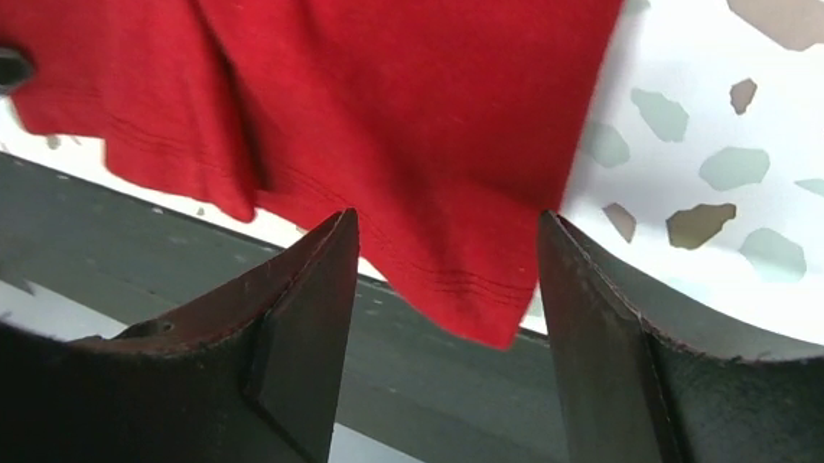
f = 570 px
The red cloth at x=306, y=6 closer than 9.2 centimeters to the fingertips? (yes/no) yes
